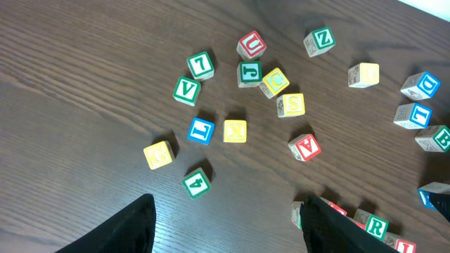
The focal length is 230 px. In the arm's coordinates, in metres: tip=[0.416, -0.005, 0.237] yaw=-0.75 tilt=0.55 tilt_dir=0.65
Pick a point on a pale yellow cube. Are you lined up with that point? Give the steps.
Pale yellow cube: at (291, 101)
Going straight down, the gripper lands at: (208, 163)
Gap right in the picture ≈ 0.114 m
Gap up in the picture ≈ 0.090 m
Picture right, in the arm's axes = (cos(yaw), sin(yaw)) = (cos(-0.75), sin(-0.75)) = (0.732, -0.682)
Picture up, in the arm's axes = (-sin(yaw), cos(yaw)) = (0.682, 0.732)
Move = gap right × picture right + gap up × picture up = 0.114 × (0.732, -0.682) + 0.090 × (0.682, 0.732) = (0.145, -0.012) m
Goal = tip + move = (0.416, -0.005) + (0.145, -0.012) = (0.561, -0.017) m
Distance to move = √(0.145² + (-0.012)²) = 0.145 m
Lined up (within 0.02 m)? 0.145 ≥ 0.02, so no
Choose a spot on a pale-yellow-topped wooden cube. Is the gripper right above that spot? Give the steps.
Pale-yellow-topped wooden cube: at (363, 72)
Going straight down, the gripper lands at: (208, 163)
Gap right in the picture ≈ 0.223 m
Gap up in the picture ≈ 0.136 m
Picture right, in the arm's axes = (cos(yaw), sin(yaw)) = (cos(-0.75), sin(-0.75)) = (0.732, -0.682)
Picture up, in the arm's axes = (-sin(yaw), cos(yaw)) = (0.682, 0.732)
Move = gap right × picture right + gap up × picture up = 0.223 × (0.732, -0.682) + 0.136 × (0.682, 0.732) = (0.256, -0.053) m
Goal = tip + move = (0.416, -0.005) + (0.256, -0.053) = (0.672, -0.058) m
Distance to move = √(0.256² + (-0.053)²) = 0.261 m
Lined up (within 0.02 m)? 0.261 ≥ 0.02, so no
